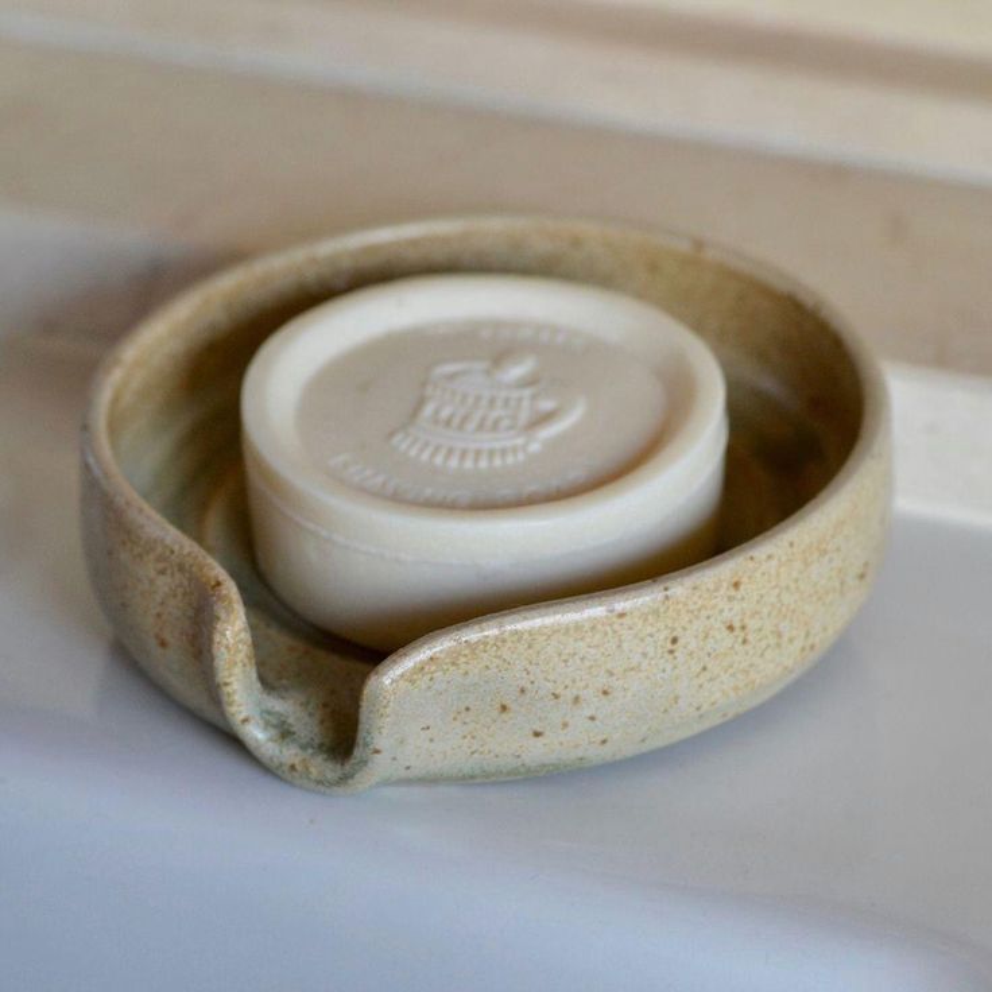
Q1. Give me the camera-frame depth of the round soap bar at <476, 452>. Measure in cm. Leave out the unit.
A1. 36.4

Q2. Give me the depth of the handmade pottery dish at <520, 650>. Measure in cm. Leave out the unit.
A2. 31.8

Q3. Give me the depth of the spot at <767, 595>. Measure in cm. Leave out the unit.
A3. 33.1

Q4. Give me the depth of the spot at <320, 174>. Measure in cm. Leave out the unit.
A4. 46.8

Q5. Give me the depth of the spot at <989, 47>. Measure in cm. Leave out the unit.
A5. 47.8

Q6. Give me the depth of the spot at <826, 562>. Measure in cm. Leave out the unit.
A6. 33.8

